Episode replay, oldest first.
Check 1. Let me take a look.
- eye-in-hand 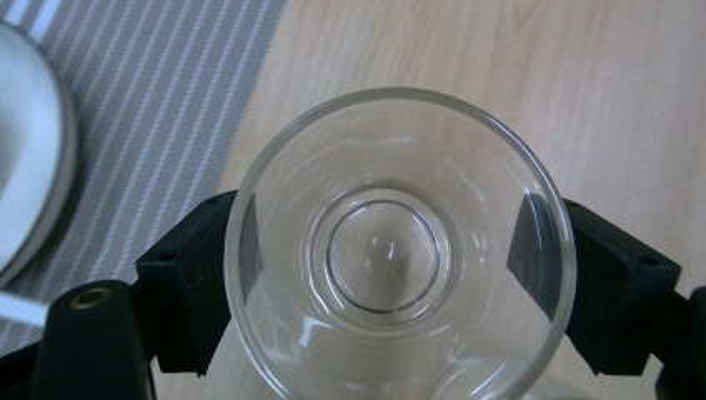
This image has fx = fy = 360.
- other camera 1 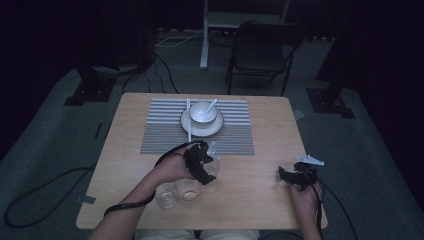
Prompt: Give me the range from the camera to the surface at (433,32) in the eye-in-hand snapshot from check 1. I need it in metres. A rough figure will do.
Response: 0.21

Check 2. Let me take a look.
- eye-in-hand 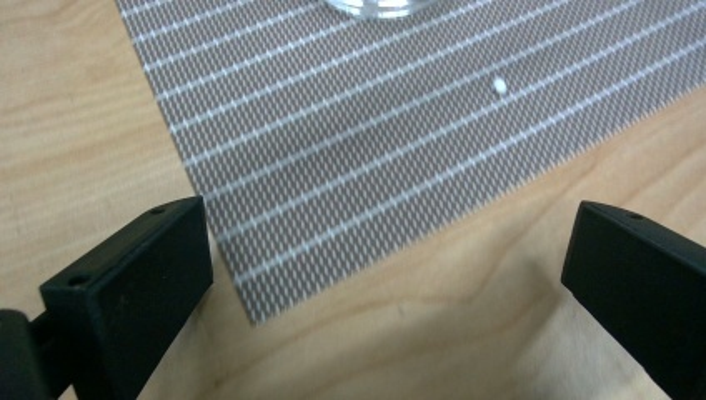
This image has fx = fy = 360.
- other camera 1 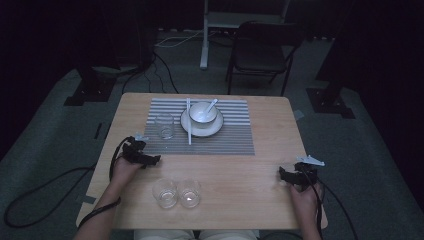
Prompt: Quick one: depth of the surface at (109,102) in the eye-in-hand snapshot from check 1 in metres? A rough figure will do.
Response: 0.22

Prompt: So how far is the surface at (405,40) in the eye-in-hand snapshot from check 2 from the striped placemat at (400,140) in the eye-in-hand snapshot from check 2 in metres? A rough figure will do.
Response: 0.04

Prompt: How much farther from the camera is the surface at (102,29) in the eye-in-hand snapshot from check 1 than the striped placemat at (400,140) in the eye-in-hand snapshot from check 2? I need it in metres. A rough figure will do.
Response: 0.12

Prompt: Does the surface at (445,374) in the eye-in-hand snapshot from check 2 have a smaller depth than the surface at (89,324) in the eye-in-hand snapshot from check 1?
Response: No

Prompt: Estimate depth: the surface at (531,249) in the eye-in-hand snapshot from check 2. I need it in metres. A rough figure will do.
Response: 0.10

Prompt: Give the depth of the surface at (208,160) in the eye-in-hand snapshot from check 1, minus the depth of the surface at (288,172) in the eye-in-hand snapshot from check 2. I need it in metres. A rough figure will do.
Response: 0.10

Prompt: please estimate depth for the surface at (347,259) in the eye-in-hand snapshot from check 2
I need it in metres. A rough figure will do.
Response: 0.10

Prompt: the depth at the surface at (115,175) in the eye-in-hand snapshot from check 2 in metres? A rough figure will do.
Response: 0.11

